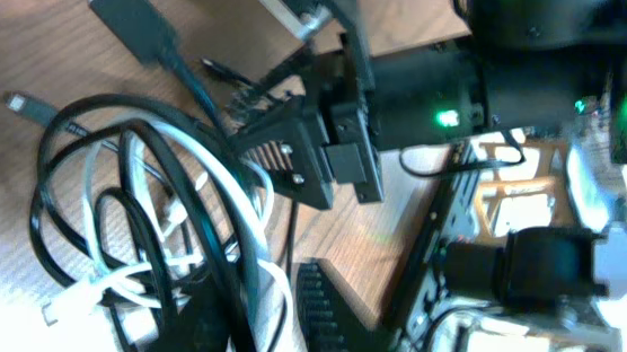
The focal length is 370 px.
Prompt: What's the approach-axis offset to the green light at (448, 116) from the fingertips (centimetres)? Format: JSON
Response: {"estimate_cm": 9.9}

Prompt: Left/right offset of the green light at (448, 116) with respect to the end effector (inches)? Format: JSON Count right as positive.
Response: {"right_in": 3.5}

